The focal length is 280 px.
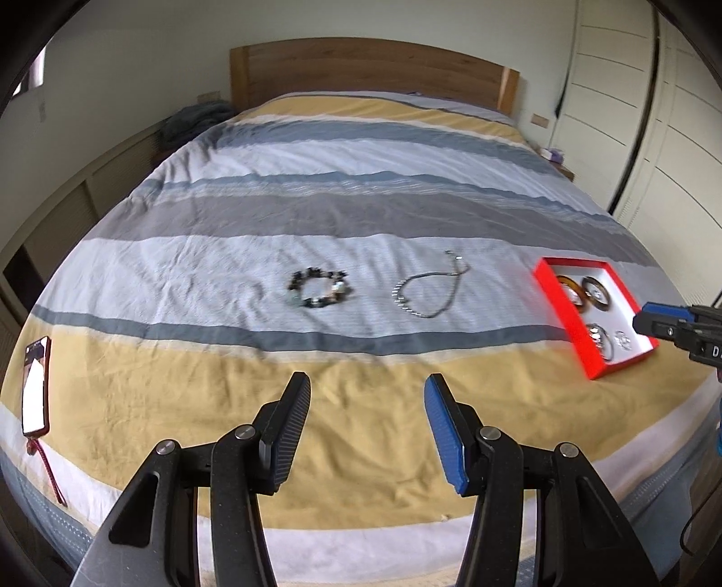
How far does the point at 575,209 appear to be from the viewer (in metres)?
0.651

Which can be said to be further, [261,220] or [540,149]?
[540,149]

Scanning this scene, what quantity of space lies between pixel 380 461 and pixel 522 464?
0.178 meters

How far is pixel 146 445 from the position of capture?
17.3 centimetres

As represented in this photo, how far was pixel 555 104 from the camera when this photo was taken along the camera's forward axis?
4.330 ft

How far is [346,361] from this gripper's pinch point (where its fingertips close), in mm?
144

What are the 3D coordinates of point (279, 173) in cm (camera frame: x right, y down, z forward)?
(-20.3, -31.1, 56.8)

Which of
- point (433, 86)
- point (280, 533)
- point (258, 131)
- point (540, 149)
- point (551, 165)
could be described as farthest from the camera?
point (540, 149)

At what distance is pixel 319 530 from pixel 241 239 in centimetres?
38.7

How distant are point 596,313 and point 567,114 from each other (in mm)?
2057

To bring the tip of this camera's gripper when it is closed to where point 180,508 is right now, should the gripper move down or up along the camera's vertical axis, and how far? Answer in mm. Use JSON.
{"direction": "down", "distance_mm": 19}

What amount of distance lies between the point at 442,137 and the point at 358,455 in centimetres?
113.1

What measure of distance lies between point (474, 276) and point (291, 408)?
0.335m

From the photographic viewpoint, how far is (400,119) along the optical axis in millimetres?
1073

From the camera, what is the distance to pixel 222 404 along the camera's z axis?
217mm

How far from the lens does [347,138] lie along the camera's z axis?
796mm

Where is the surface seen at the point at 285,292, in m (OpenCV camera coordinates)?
(-0.097, -0.018, 0.320)

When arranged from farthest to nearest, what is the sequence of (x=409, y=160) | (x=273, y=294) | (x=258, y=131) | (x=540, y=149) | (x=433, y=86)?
(x=540, y=149) > (x=433, y=86) > (x=258, y=131) > (x=409, y=160) > (x=273, y=294)

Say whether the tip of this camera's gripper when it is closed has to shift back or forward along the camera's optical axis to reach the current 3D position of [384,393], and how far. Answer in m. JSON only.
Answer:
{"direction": "forward", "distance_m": 0.122}

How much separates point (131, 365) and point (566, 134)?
2.499 meters

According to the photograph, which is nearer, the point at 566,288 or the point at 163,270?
the point at 163,270

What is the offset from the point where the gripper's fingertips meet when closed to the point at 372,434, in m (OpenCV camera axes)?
(0.005, 0.075, 0.095)

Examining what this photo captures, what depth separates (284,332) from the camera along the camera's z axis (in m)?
0.283

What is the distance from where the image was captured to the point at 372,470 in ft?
0.670

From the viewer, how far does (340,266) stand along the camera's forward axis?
360mm

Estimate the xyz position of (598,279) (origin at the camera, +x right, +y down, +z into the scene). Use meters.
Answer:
(0.455, -0.056, 0.406)
